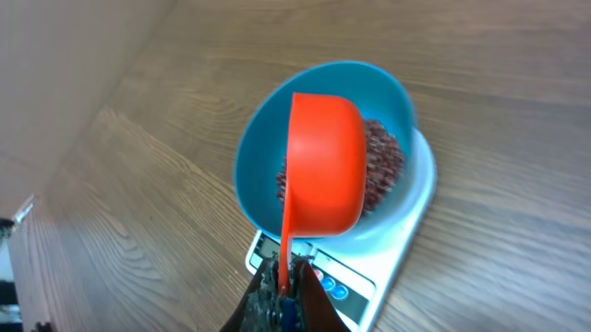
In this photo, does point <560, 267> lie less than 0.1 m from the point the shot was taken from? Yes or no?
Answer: No
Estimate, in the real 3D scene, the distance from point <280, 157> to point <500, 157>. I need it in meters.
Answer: 0.21 m
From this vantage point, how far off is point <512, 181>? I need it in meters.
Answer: 0.26 m
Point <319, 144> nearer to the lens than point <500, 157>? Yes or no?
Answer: Yes
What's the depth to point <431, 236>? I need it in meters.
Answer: 0.27 m
